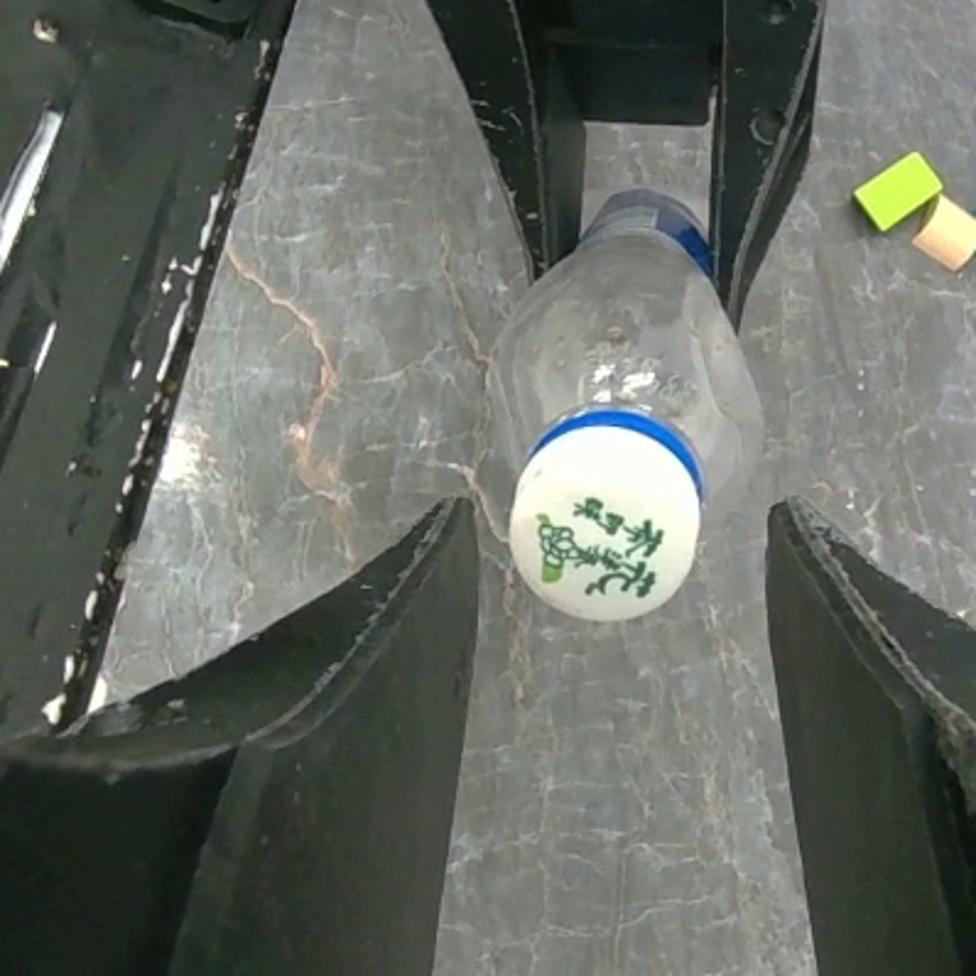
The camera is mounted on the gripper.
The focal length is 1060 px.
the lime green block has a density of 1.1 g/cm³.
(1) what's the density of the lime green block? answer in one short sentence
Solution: the lime green block has a density of 1.1 g/cm³.
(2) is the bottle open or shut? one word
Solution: shut
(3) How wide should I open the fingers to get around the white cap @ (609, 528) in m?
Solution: ~0.030 m
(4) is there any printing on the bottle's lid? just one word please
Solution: yes
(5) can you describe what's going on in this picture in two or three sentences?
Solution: a clear plastic bottle sits between black gripper fingers on a grey, marble-look surface with pale and rusty veins. a scuffed black object takes up the left side, and a couple of small blocks lie off to the right.
